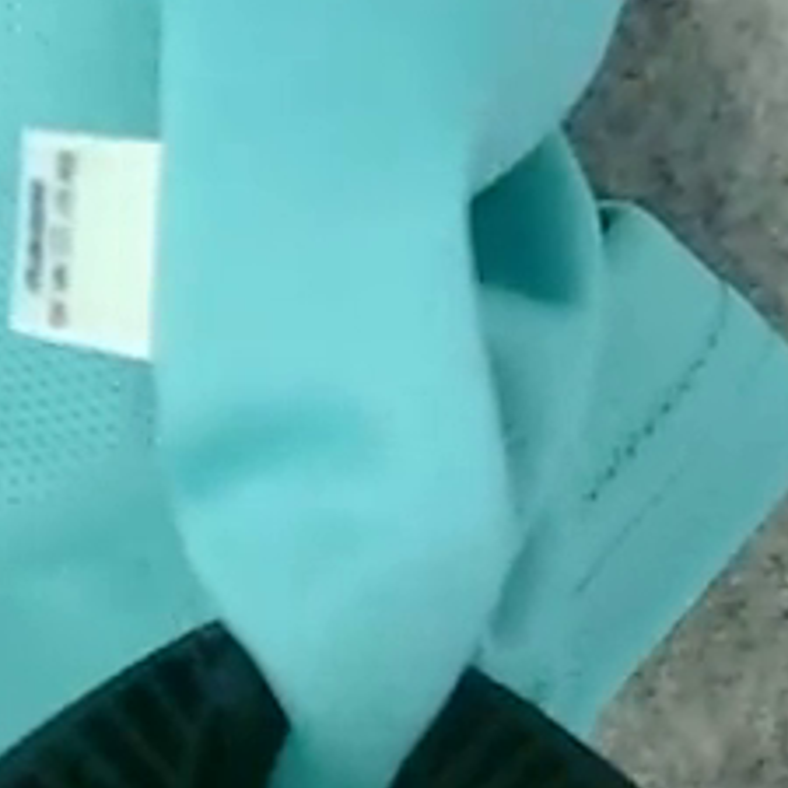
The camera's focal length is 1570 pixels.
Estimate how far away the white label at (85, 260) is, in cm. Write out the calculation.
Real span ~ 1.8 cm
Edge pixels: (78, 348), (95, 135)
Apparent span = sqrt((95 - 78)**2 + (348 - 135)**2) = 214 px
Distance = focal length * real span / apparent span = 1570 * 1.8 / 214 = 13.2 cm
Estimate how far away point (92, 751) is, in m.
0.109
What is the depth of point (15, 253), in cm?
13.4
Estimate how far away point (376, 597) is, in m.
0.119
